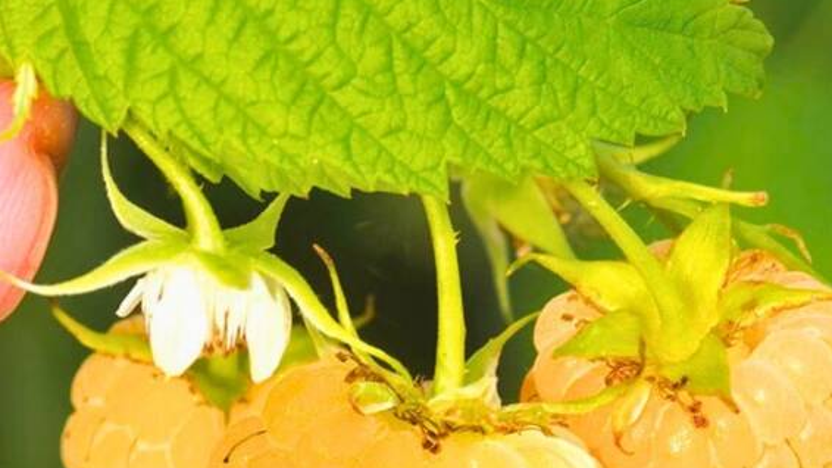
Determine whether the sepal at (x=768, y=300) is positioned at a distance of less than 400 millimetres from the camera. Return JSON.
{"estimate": true}
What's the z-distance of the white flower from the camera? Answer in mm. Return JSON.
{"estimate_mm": 164}
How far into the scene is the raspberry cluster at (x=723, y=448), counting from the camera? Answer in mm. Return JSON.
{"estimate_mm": 177}
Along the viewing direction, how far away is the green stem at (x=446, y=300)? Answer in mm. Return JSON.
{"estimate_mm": 167}
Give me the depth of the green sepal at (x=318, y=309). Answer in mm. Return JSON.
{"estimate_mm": 164}
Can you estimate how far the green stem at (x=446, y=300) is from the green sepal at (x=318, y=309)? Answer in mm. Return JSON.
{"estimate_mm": 8}
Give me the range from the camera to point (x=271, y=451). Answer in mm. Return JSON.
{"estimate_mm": 171}
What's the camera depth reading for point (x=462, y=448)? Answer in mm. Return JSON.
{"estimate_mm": 169}
